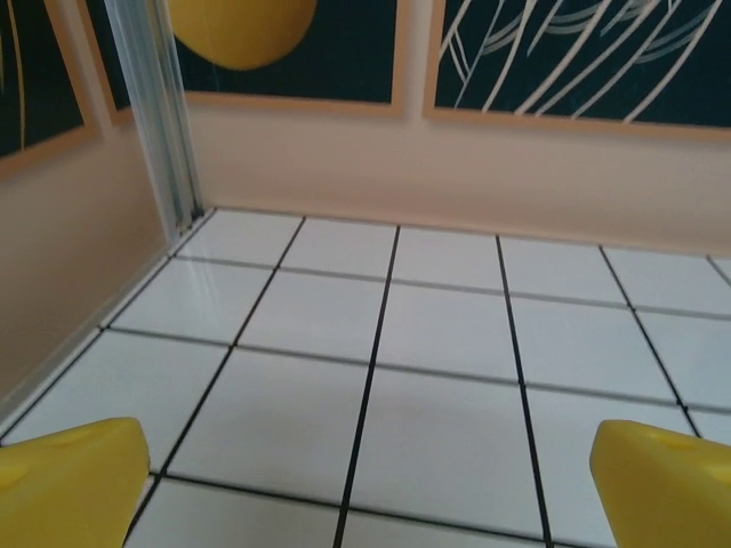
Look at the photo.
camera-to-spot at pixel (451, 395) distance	28.8 centimeters
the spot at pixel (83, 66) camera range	37.7 centimeters
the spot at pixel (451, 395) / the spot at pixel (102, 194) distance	35.5 centimeters
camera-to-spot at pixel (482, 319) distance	35.0 centimeters
